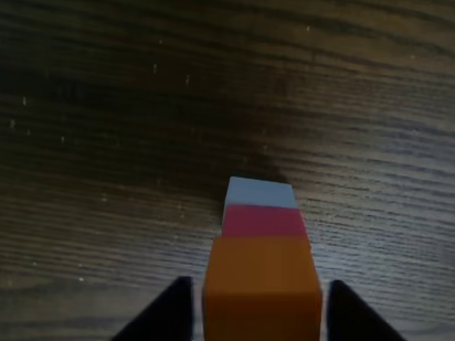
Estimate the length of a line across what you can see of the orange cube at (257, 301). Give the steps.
Physical span ≈ 2.5 cm
Endpoints: (202, 301), (320, 301)
Span in the image = 320 - 202 = 118 px
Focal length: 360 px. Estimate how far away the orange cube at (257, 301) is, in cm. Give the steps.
Depth = focal length · physical span / span in the image = 360 · 2.5 / 118 = 7.6 cm
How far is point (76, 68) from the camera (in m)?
0.138
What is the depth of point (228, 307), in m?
0.075
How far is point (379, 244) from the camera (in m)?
0.158
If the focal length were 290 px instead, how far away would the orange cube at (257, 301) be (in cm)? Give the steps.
Depth = focal length · physical span / span in the image = 290 · 2.5 / 118 = 6.1 cm
